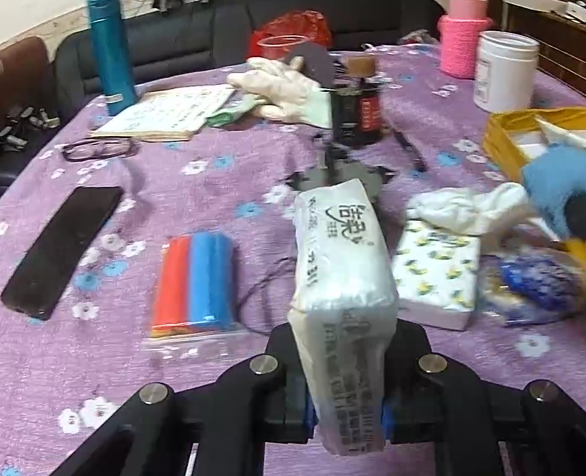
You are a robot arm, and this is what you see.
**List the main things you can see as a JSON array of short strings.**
["purple floral tablecloth", "black phone", "glasses", "notebook", "teal bottle", "gloves", "dark bottle", "white jar", "red and blue clay-like blocks", "white packet with dark printing", "floral box", "black gripper"]

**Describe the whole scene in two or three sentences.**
A cluttered table with a purple flowered cloth holds a phone, glasses, a notebook, gloves, bottles and various small packages. A black gripper at the bottom of the view is around a white packet with dark printed characters. A dark couch can be seen behind the table.

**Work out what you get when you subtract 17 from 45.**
28

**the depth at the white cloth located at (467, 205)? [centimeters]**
21.4

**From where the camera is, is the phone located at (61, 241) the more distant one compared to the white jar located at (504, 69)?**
No

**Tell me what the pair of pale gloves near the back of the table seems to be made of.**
Knitted or woven fabric

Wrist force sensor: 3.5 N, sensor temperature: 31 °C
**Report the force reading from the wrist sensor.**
3.5 N

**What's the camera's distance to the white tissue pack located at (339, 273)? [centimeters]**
6.3

